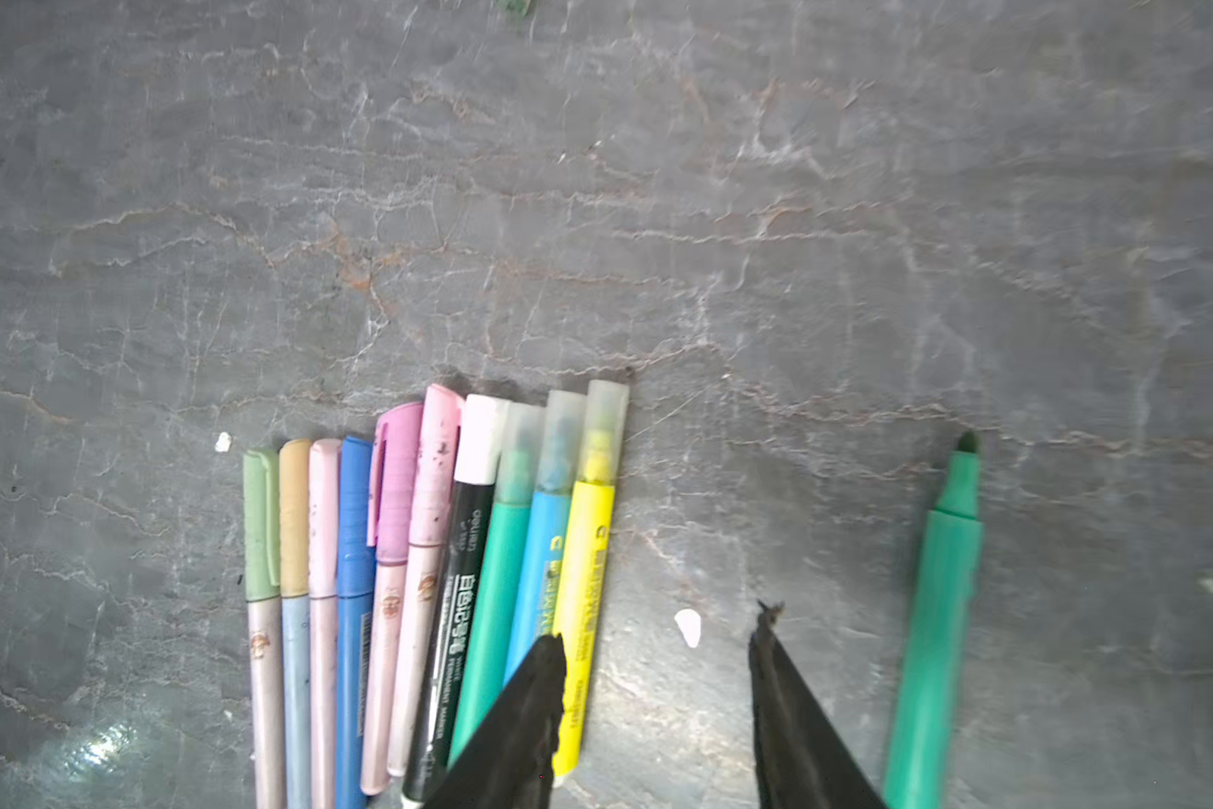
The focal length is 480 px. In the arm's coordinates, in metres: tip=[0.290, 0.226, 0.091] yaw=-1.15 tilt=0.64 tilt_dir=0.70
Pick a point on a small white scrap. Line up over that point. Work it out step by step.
Small white scrap: pixel (687, 620)
Where the gripper would land: (690, 572)
Offset right in the picture ≈ -0.002 m
Offset up in the picture ≈ -0.016 m
Picture right, in the arm's axes = (cos(yaw), sin(yaw)) = (cos(-1.15), sin(-1.15)) = (0.408, -0.913)
Picture up, in the arm's axes = (-sin(yaw), cos(yaw)) = (0.913, 0.408)
Move = offset right * picture right + offset up * picture up = -0.002 * (0.408, -0.913) + (-0.016) * (0.913, 0.408) = (-0.015, -0.005) m
Goal = tip + move = (0.290, 0.226) + (-0.015, -0.005) = (0.275, 0.221) m
Length of the move = sqrt((-0.015)^2 + (-0.005)^2) = 0.016 m
Lined up to begin with (within 0.02 m)? 0.016 < 0.02, so yes
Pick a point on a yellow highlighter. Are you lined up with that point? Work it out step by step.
Yellow highlighter: pixel (607, 395)
Where the gripper would land: (690, 572)
Offset right in the picture ≈ -0.028 m
Offset up in the picture ≈ 0.060 m
Picture right, in the arm's axes = (cos(yaw), sin(yaw)) = (cos(-1.15), sin(-1.15)) = (0.408, -0.913)
Picture up, in the arm's axes = (-sin(yaw), cos(yaw)) = (0.913, 0.408)
Move = offset right * picture right + offset up * picture up = -0.028 * (0.408, -0.913) + 0.060 * (0.913, 0.408) = (0.043, 0.050) m
Goal = tip + move = (0.290, 0.226) + (0.043, 0.050) = (0.333, 0.276) m
Length of the move = sqrt(0.043^2 + 0.050^2) = 0.066 m
Lined up (within 0.02 m)? 0.066 >= 0.02, so no
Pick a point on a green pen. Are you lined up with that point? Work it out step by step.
Green pen: pixel (925, 711)
Where the gripper would land: (690, 572)
Offset right in the picture ≈ 0.073 m
Offset up in the picture ≈ -0.034 m
Picture right, in the arm's axes = (cos(yaw), sin(yaw)) = (cos(-1.15), sin(-1.15)) = (0.408, -0.913)
Picture up, in the arm's axes = (-sin(yaw), cos(yaw)) = (0.913, 0.408)
Move = offset right * picture right + offset up * picture up = 0.073 * (0.408, -0.913) + (-0.034) * (0.913, 0.408) = (-0.001, -0.081) m
Goal = tip + move = (0.290, 0.226) + (-0.001, -0.081) = (0.289, 0.145) m
Length of the move = sqrt((-0.001)^2 + (-0.081)^2) = 0.081 m
Lined up (within 0.02 m)? 0.081 >= 0.02, so no
